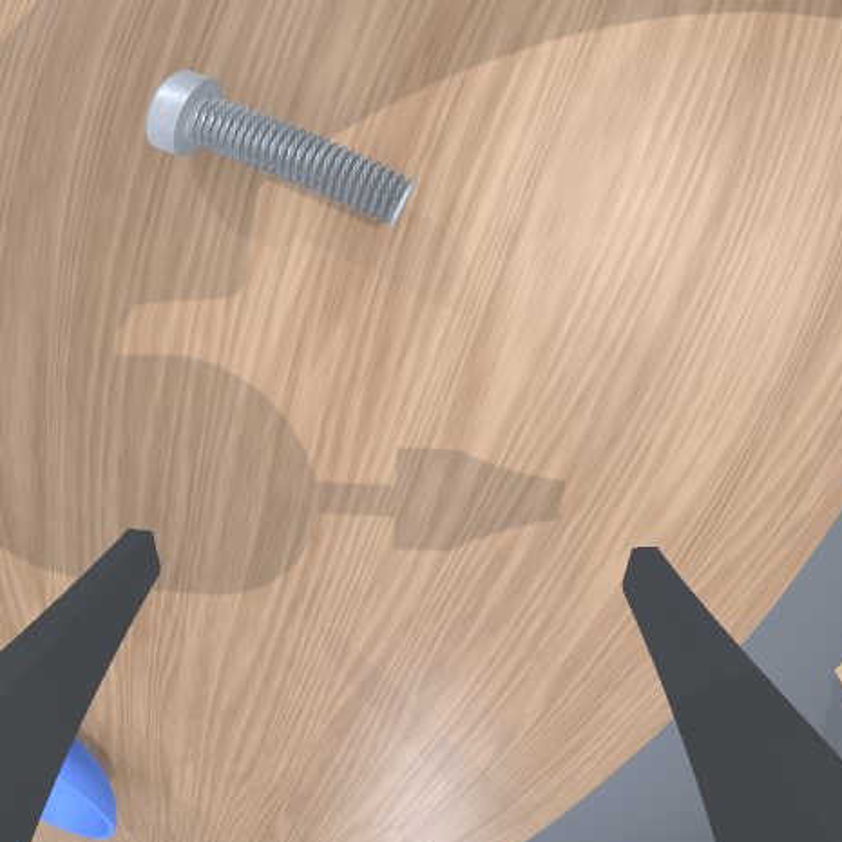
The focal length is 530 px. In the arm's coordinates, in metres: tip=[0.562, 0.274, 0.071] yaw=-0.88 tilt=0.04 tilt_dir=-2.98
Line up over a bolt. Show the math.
Bolt: at (270, 145)
Where the gripper would land: (397, 489)
Offset right in the image ≈ -0.026 m
Offset up in the image ≈ 0.084 m
Image right, in the arm's axes = (cos(yaw), sin(yaw)) = (cos(-0.88), sin(-0.88)) = (0.637, -0.771)
Image up, in the arm's axes = (-sin(yaw), cos(yaw)) = (0.771, 0.637)
Move = offset right * image right + offset up * image up = -0.026 * (0.637, -0.771) + 0.084 * (0.771, 0.637) = (0.048, 0.074) m
Goal = tip + move = (0.562, 0.274) + (0.048, 0.074) = (0.610, 0.348) m
Distance to move = sqrt(0.048^2 + 0.074^2) = 0.088 m
Lined up already (within 0.02 m)? 0.088 >= 0.02, so no
